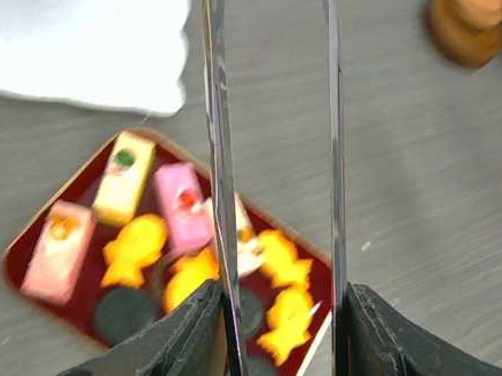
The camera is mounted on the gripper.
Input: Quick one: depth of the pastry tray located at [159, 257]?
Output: 36.6 cm.
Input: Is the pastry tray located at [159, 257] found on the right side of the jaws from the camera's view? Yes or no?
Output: No.
